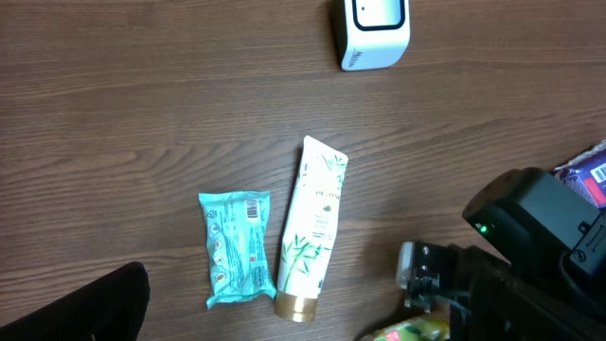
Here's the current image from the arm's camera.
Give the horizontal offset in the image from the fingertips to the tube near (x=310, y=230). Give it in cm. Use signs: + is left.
-0.6
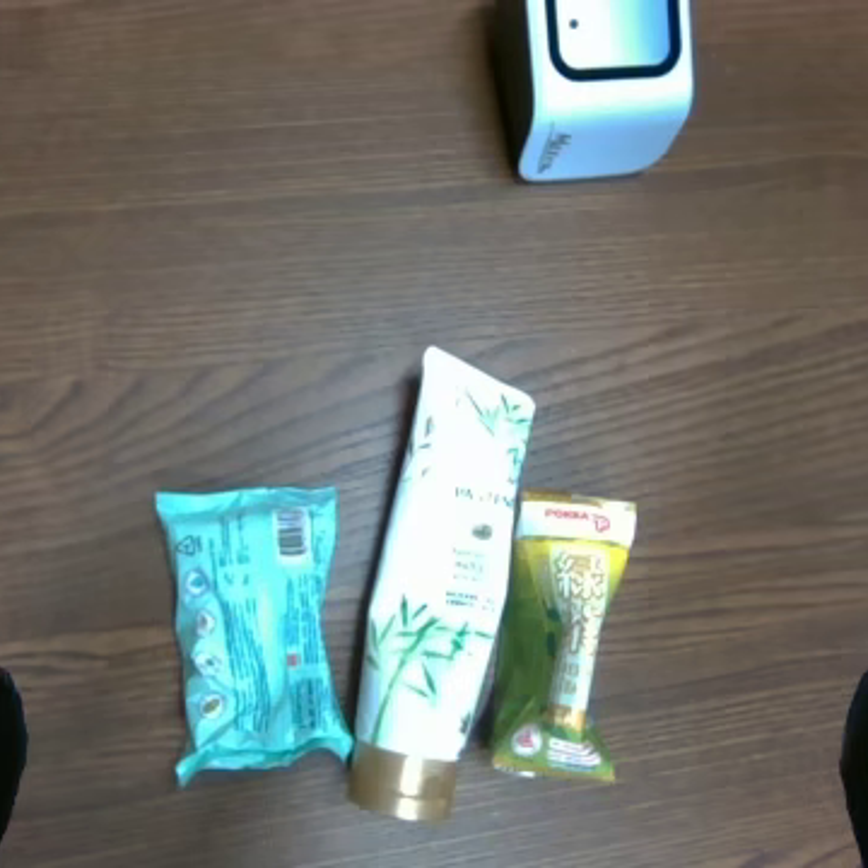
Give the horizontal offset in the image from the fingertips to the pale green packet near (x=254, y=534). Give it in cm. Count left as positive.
7.8
